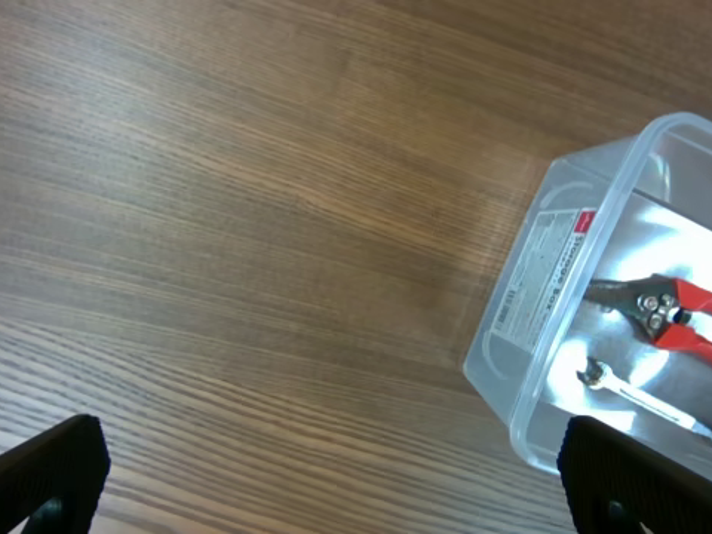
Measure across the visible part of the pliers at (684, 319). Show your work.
Real size ≈ 4.5 cm
Edges: (672, 348), (698, 288)
Size in the image = √((698 − 672)² + (348 − 288)²) = 65 px
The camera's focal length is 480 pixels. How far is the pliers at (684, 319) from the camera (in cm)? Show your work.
Depth = focal length × real size / size in the image = 480 × 4.5 / 65 = 33.2 cm
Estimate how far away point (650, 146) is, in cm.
23.4
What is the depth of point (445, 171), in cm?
31.2
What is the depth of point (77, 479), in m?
0.09
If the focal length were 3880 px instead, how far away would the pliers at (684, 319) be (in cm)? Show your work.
Depth = focal length × real size / size in the image = 3880 × 4.5 / 65 = 268.6 cm
